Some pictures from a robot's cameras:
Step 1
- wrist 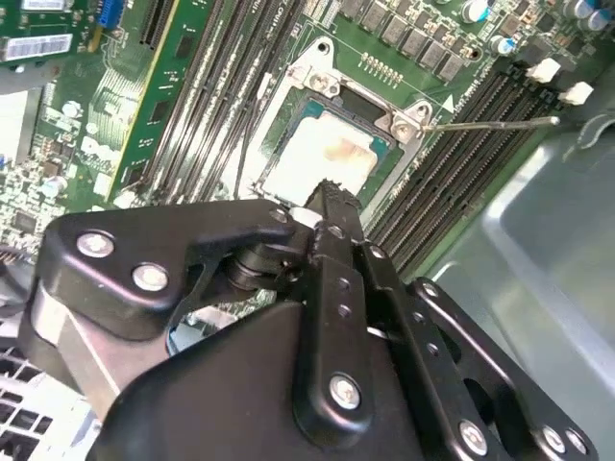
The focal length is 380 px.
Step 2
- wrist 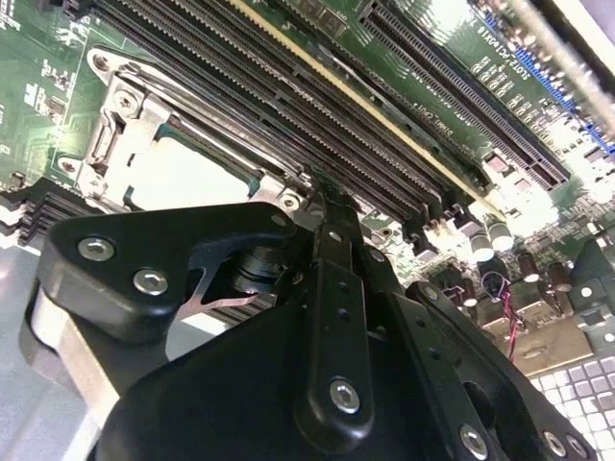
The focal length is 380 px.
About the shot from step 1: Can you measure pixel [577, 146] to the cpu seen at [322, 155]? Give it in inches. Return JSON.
{"value_in": 4.7}
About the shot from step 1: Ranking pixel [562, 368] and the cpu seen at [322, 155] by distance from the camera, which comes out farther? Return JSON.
{"value": "cpu seen at [322, 155]"}
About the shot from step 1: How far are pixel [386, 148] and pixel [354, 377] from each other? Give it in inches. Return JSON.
{"value_in": 5.7}
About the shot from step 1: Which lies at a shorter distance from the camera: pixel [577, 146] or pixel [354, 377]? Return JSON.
{"value": "pixel [354, 377]"}
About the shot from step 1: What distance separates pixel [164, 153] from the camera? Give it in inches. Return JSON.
{"value_in": 7.5}
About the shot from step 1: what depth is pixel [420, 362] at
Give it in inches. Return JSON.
{"value_in": 3.1}
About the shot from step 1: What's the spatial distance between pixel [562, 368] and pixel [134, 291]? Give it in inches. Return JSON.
{"value_in": 5.8}
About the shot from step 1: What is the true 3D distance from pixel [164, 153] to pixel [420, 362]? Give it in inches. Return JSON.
{"value_in": 6.3}
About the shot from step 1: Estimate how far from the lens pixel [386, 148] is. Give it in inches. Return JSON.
{"value_in": 7.5}
